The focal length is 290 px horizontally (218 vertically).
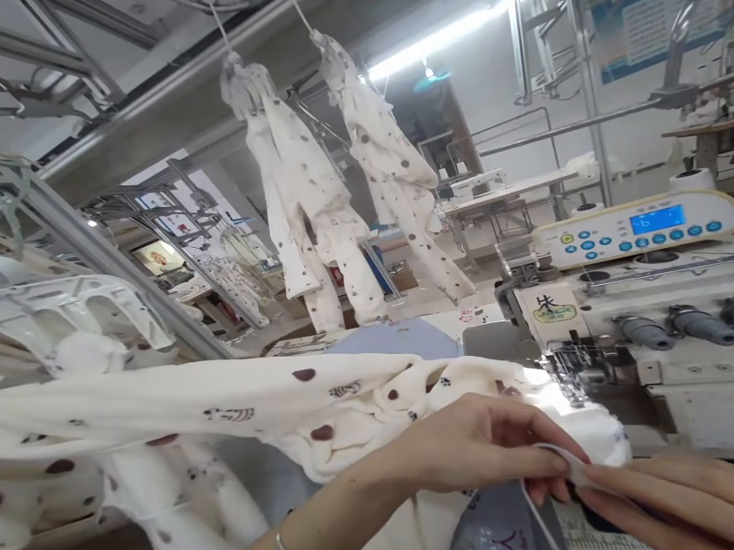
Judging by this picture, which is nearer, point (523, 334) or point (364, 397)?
point (523, 334)

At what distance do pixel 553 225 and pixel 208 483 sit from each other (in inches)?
22.16

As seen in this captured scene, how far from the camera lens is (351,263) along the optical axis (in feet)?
3.188

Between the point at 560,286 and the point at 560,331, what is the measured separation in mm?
55

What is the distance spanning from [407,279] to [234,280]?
1.929 m

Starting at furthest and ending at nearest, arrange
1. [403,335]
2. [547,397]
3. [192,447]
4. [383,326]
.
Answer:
[383,326], [403,335], [192,447], [547,397]

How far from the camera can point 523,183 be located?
91.62 inches

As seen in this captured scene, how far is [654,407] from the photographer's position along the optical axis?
236mm

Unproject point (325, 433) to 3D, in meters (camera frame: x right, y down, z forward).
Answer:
(-0.058, 0.291, 0.384)

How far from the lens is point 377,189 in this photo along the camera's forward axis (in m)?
1.061

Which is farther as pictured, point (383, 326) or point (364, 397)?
point (383, 326)

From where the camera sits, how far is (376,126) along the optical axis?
0.892m

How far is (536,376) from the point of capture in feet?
0.907

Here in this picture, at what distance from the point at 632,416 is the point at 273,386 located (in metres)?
0.374

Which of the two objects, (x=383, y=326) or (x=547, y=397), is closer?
(x=547, y=397)

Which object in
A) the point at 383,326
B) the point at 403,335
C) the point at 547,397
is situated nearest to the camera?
the point at 547,397

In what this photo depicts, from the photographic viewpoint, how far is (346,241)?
99.0cm

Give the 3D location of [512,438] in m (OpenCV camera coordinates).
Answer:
(0.110, 0.164, 0.209)

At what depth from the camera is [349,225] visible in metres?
1.041

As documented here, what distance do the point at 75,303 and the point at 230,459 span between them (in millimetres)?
444

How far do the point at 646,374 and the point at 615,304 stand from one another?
0.266 ft

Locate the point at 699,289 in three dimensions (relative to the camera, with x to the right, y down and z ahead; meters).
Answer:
(0.257, 0.015, 0.218)

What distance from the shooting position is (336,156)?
7.997 ft
